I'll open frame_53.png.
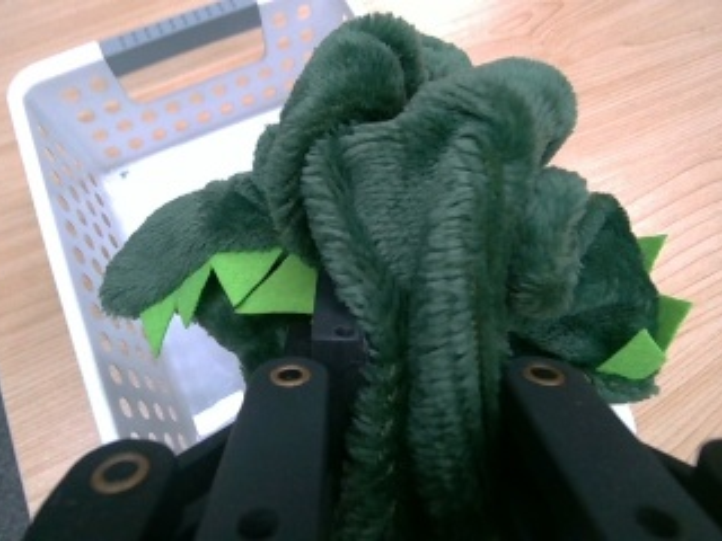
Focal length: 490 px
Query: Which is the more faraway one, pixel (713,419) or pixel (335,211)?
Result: Pixel (713,419)
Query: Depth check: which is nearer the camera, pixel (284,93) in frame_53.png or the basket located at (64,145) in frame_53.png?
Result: The basket located at (64,145) in frame_53.png
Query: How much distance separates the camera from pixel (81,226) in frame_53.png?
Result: 8.7 inches
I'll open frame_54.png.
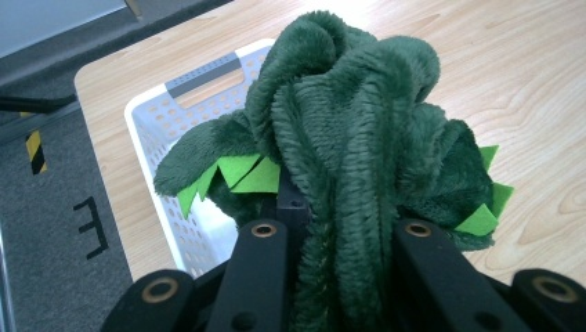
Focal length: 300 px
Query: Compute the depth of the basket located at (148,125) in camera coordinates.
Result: 12.4 inches
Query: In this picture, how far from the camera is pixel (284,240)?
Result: 2.7 inches
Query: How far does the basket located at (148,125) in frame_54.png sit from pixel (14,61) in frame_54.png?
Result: 52.7 inches
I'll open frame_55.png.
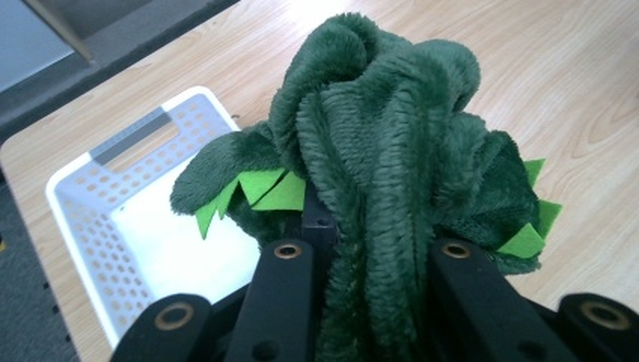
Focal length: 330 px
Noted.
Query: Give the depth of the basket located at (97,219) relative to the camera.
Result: 12.9 inches
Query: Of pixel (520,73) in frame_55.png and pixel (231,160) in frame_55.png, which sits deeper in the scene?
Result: Pixel (520,73) in frame_55.png
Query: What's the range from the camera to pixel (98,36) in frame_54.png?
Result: 49.9 inches
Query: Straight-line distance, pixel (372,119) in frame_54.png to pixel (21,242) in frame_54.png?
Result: 50.3 inches
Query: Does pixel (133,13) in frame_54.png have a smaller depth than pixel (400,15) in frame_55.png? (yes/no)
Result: No
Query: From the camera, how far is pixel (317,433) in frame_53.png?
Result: 2.4 inches
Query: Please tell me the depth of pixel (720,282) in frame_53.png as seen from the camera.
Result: 11.0 inches
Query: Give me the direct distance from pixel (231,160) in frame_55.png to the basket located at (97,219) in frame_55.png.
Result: 11.9 inches
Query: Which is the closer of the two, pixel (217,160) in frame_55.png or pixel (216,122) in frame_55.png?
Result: Pixel (217,160) in frame_55.png
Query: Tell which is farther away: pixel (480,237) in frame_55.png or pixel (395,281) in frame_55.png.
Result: Pixel (480,237) in frame_55.png
